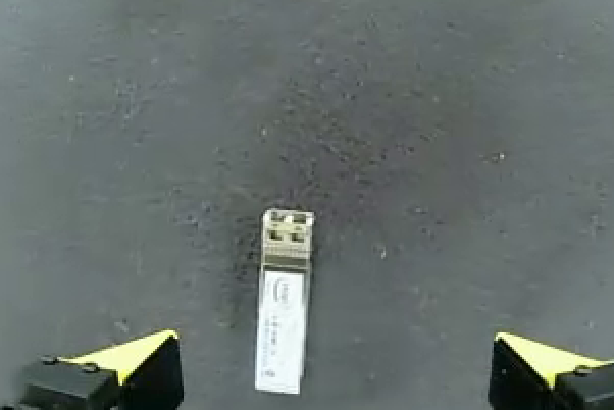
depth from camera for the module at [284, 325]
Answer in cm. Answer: The camera is 11.9 cm from the module at [284, 325].
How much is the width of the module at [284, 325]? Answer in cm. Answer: Roughly 1.5 cm.
